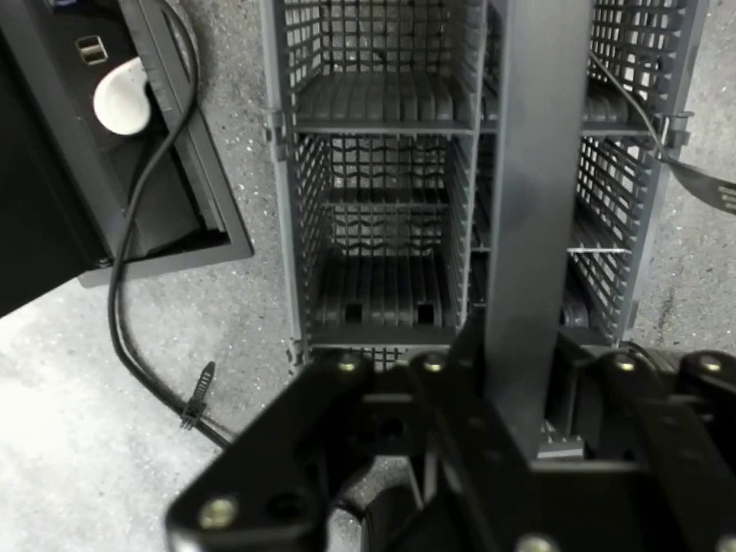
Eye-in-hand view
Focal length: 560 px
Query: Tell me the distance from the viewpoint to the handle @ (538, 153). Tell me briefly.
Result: It's roughly 0.121 m from the lens.
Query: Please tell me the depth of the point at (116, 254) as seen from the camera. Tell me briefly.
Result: I'd estimate 0.410 m.
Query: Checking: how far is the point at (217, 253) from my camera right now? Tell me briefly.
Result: The depth is 0.406 m.
